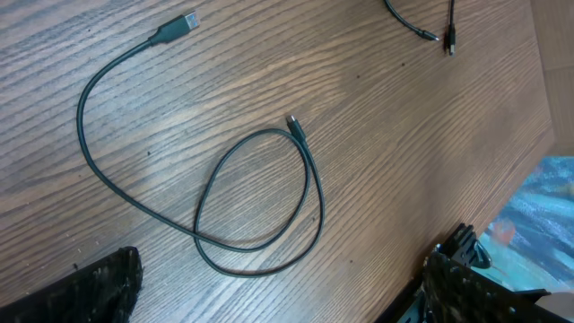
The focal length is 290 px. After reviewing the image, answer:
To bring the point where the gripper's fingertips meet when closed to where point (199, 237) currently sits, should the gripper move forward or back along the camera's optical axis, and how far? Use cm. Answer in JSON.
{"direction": "forward", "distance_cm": 17.9}

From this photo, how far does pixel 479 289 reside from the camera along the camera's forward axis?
7.0 cm

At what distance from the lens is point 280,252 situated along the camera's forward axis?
1.068ft

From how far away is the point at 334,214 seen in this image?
0.36m

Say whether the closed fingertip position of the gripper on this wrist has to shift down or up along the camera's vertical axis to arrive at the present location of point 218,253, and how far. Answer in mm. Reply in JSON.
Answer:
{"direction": "down", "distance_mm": 58}

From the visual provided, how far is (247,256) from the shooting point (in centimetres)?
30.6

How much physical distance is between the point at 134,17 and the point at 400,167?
14.30 inches

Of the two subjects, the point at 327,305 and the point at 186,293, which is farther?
the point at 327,305

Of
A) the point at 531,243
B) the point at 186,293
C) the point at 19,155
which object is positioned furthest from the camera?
the point at 531,243

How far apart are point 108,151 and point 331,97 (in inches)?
9.44

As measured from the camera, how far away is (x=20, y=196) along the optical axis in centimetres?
21.3

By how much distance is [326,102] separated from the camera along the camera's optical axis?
348 mm

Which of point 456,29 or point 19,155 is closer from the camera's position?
point 19,155

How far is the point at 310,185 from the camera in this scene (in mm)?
342

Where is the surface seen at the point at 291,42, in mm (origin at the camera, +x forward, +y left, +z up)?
(320, -3, 131)

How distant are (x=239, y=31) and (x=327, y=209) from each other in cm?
22.2

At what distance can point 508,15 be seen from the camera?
1.810 ft

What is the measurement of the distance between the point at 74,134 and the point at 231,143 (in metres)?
0.13

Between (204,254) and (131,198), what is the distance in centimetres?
8.6

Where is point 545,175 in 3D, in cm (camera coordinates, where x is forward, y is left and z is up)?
(75.8, -67.8, -3.5)

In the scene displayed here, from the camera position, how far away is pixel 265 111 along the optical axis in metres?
0.31

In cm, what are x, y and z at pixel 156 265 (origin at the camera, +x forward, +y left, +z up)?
(26.2, 11.9, -9.3)

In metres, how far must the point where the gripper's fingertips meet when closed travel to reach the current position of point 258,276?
0.23

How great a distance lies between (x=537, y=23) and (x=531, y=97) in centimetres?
15.0

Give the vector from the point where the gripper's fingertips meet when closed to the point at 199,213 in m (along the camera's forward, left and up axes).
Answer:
(0.180, 0.083, -0.015)

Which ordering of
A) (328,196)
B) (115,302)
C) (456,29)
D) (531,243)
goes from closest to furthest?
1. (115,302)
2. (328,196)
3. (456,29)
4. (531,243)

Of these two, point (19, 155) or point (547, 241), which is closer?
point (19, 155)
